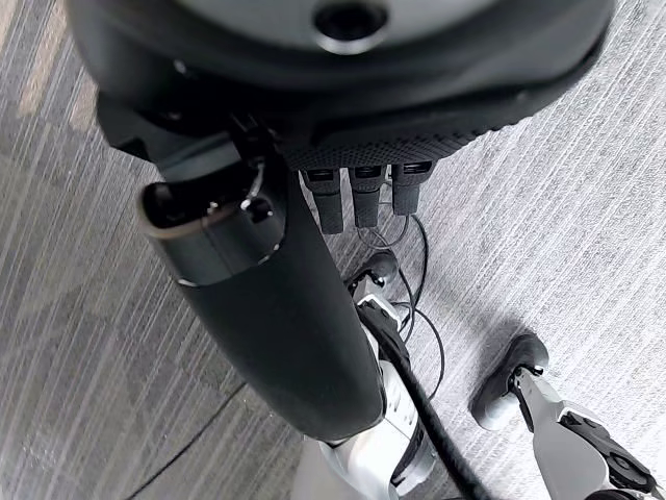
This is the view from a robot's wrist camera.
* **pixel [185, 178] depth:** 6.1 cm
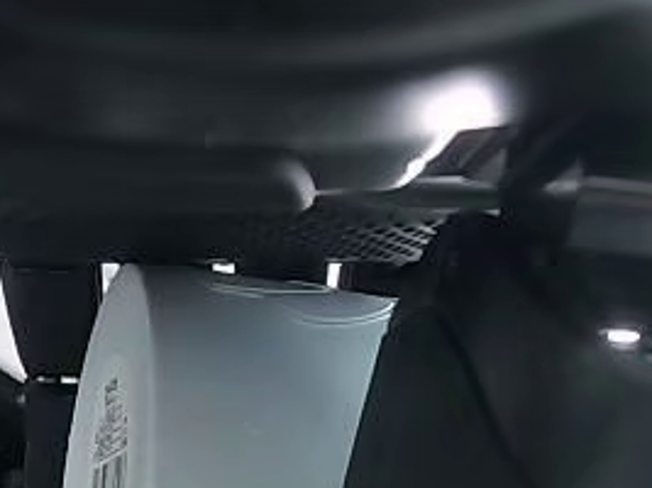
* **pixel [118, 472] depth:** 9.0 cm
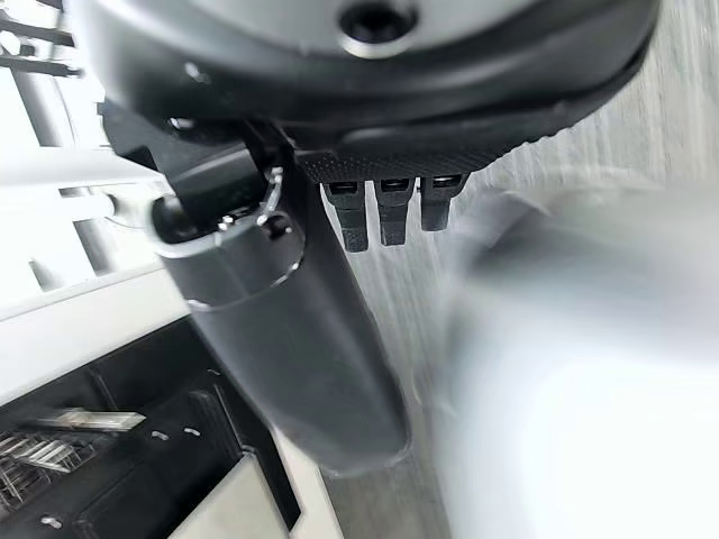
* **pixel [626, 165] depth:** 50.4 cm
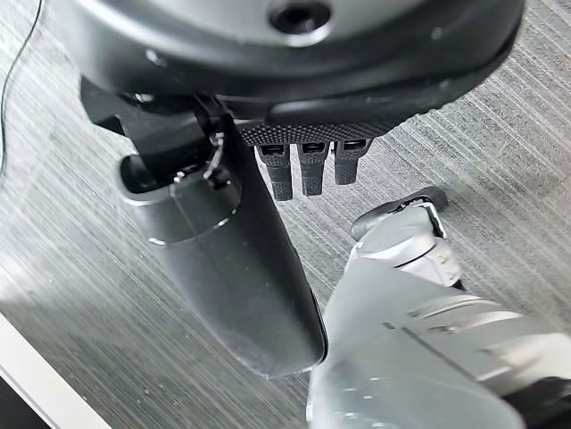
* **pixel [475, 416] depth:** 9.1 cm
